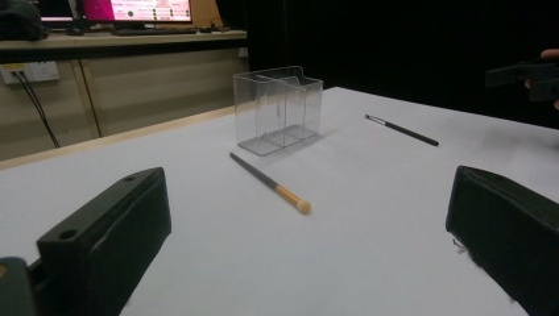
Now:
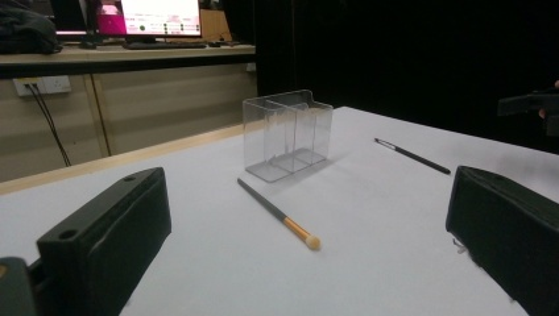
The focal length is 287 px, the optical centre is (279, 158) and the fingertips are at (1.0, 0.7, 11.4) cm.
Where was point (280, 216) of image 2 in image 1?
[272, 185]
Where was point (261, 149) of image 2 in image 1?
[253, 126]
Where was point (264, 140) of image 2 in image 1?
[255, 117]
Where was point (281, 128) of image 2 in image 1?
[272, 106]
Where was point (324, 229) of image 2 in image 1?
[315, 196]
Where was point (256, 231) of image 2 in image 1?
[248, 198]
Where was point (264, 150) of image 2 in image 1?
[256, 127]
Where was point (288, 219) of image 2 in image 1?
[279, 187]
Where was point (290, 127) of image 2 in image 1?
[281, 104]
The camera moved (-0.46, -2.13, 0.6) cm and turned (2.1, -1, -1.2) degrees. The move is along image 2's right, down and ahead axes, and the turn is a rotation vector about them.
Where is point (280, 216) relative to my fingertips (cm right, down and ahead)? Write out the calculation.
Match in image 1: (272, 185)
Lens distortion: small
Without the rotation = (272, 185) rotated by (-2.1, 1, 1.2) degrees = (276, 196)
Shift in y = 196 - 216 = -20 px
Pixels from centre = 196 - 158 = 38 px
Depth = (focal length · move down - pixels from centre · move ahead) / shift = (287 · (-2.13) - 38 · 0.6) / (-20) = (-611.31 - 22.8) / (-20) = -634.11 / (-20) = 31.7 cm
Right of the camera = (x - centre x) · depth / focal length = (280 - 279) · 31.7 / 287 = 0.1 cm
Down from the camera = (y - centre y) · depth / focal length = (216 - 158) · 31.7 / 287 = 6.4 cm
Offset = (right, down, depth) - fingertips = (0.1, 6.4, 31.7) - (1.0, 0.7, 11.4) = (-0.9, 5.7, 20.3) cm
Would closing now pinch that exact spot? no
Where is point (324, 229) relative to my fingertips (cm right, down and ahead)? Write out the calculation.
Match in image 1: (315, 196)
Lens distortion: small
Without the rotation = (315, 196) rotated by (-2.1, 1, 1.2) degrees = (319, 208)
Shift in y = 208 - 229 = -21 px
Pixels from centre = 208 - 158 = 50 px
Depth = (focal length · move down - pixels from centre · move ahead) / shift = (287 · (-2.13) - 50 · 0.6) / (-21) = (-611.31 - 30) / (-21) = -641.31 / (-21) = 30.5 cm
Right of the camera = (x - centre x) · depth / focal length = (324 - 279) · 30.5 / 287 = 4.8 cm
Down from the camera = (y - centre y) · depth / focal length = (229 - 158) · 30.5 / 287 = 7.5 cm
Offset = (right, down, depth) - fingertips = (4.8, 7.5, 30.5) - (1.0, 0.7, 11.4) = (3.8, 6.8, 19.1) cm
Would closing now pinch that exact spot? no
